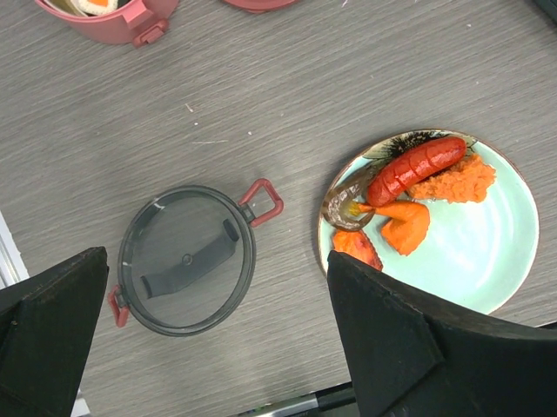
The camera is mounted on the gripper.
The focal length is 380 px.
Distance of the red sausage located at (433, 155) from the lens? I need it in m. 0.327 m.
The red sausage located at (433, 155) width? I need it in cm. 2.8 cm.
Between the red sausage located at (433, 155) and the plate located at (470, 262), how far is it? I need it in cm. 12.2 cm.
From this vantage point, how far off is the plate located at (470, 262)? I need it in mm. 367 mm.
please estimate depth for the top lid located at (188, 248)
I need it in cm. 39.5 cm.
